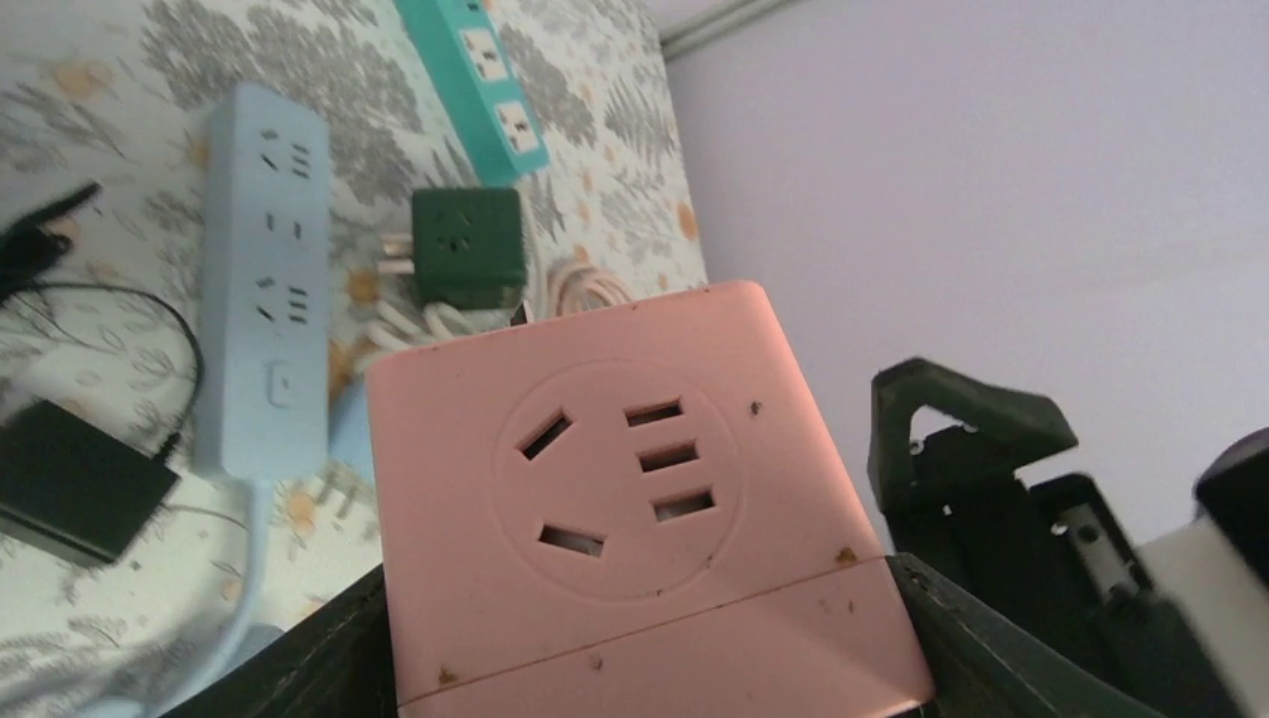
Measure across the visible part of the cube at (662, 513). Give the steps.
True size ≈ 6.0 cm
Endpoints: (383, 541), (857, 495)
Size in pixels = √((857 − 383)² + (541 − 495)²) = 476 px
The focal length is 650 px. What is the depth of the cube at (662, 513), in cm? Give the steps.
Distance = focal length × true size ÷ size in pixels = 650 × 6.0 ÷ 476 = 8.2 cm
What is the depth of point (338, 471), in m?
0.290
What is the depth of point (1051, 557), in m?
0.199
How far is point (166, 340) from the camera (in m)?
0.258
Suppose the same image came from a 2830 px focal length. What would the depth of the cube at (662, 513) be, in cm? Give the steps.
Distance = focal length × true size ÷ size in pixels = 2830 × 6.0 ÷ 476 = 35.7 cm
